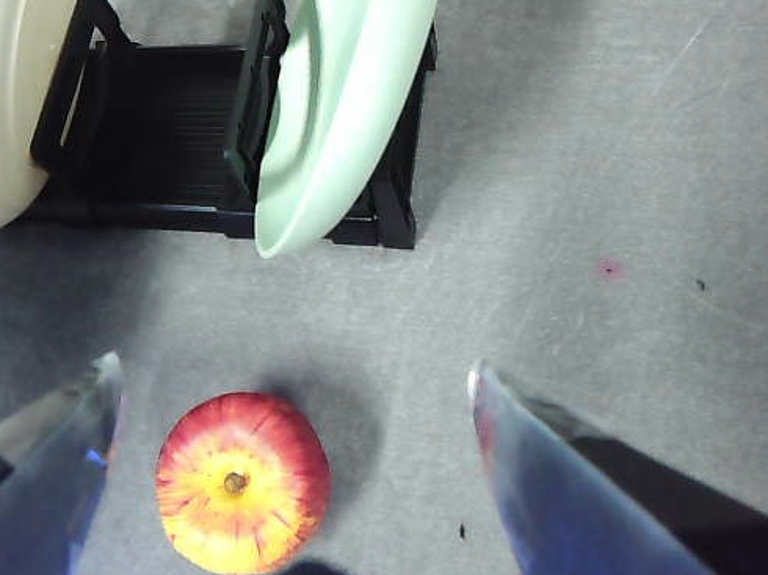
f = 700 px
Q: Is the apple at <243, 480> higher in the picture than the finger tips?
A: no
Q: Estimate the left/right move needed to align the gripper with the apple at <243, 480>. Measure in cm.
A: 2.2 centimeters left
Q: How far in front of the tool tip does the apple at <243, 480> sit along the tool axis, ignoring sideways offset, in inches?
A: 4.4 inches
